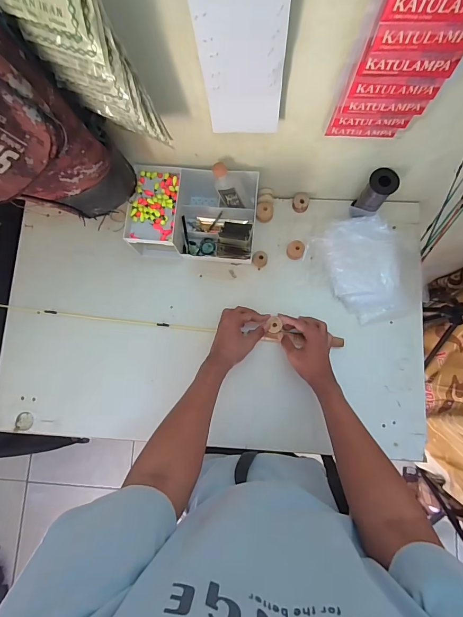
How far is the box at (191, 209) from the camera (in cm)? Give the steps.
Edge pixels: (126, 214), (256, 214)
Real size ≈ 25.0 cm
Apparent size = 256 - 126 = 130 px
Focal length ≈ 340 px
Distance = focal length * real size / apparent size = 340 * 25.0 / 130 = 65.4 cm
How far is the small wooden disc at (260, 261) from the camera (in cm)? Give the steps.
Edge pixels: (259, 250), (259, 270)
Real size ≈ 3.8 cm
Apparent size = 270 - 250 = 20 px
Distance = focal length * real size / apparent size = 340 * 3.8 / 20 = 64.6 cm
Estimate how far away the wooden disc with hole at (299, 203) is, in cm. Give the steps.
Edge pixels: (300, 192), (300, 213)
Real size ≈ 4.2 cm
Apparent size = 213 - 192 = 21 px
Distance = focal length * real size / apparent size = 340 * 4.2 / 21 = 68.0 cm
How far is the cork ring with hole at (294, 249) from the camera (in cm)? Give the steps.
Edge pixels: (295, 240), (295, 260)
Real size ≈ 4.1 cm
Apparent size = 260 - 240 = 20 px
Distance = focal length * real size / apparent size = 340 * 4.1 / 20 = 69.7 cm
